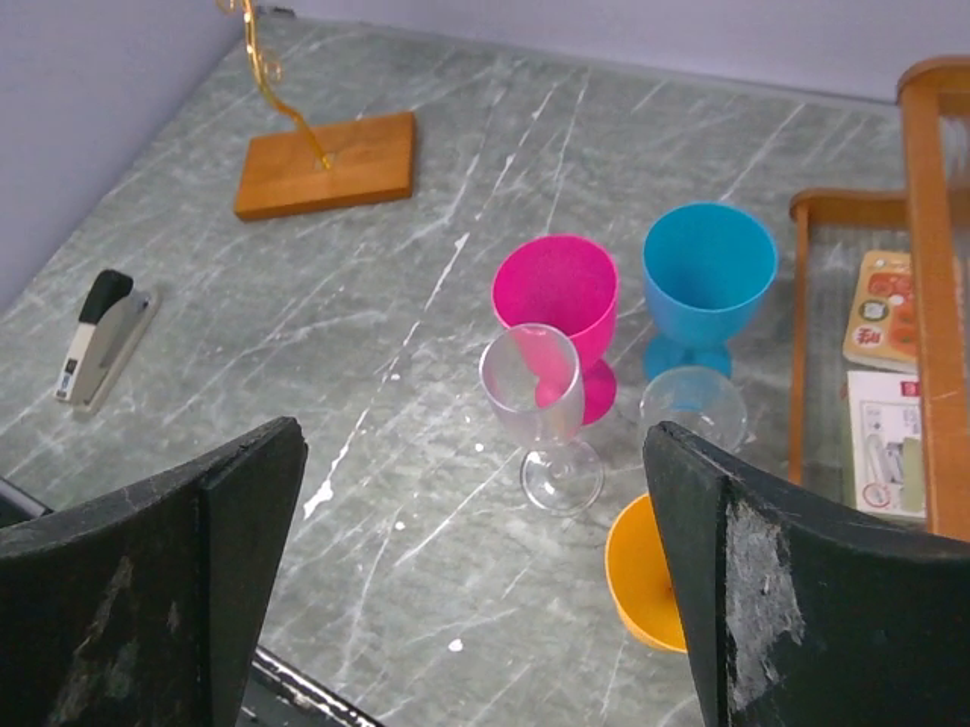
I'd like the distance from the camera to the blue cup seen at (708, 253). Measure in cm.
roughly 42.5 cm
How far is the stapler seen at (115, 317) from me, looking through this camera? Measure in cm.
roughly 62.9 cm
